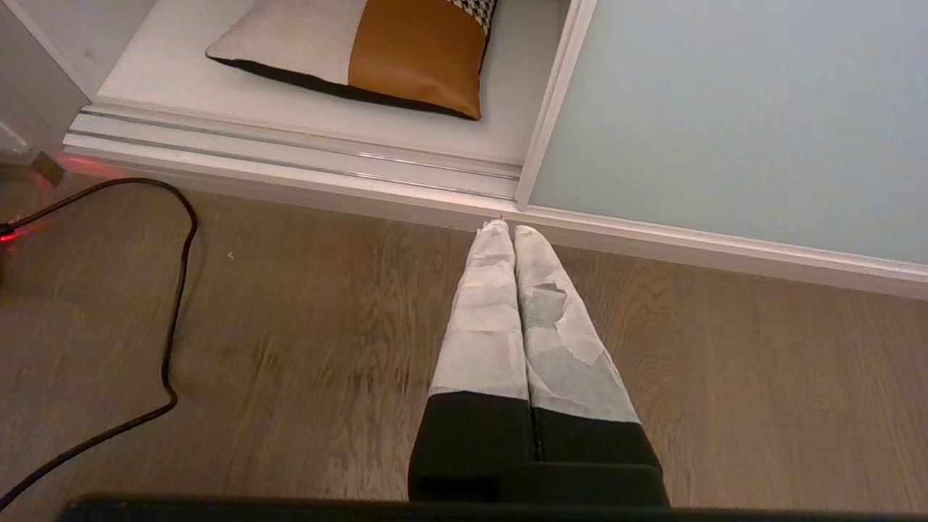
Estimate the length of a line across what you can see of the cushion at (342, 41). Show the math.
Actual size ≈ 39.9 cm
Edge pixels: (231, 27), (482, 59)
Size in the image = √((482 − 231)² + (59 − 27)²) = 253 px
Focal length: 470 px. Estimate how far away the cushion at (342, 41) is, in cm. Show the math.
Depth = focal length × actual size ÷ size in the image = 470 × 39.9 ÷ 253 = 74.1 cm
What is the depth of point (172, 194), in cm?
79.8
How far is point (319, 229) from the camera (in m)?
0.794
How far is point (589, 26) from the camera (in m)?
0.472
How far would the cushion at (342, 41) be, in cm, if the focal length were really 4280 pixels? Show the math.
Depth = focal length × actual size ÷ size in the image = 4280 × 39.9 ÷ 253 = 675.0 cm
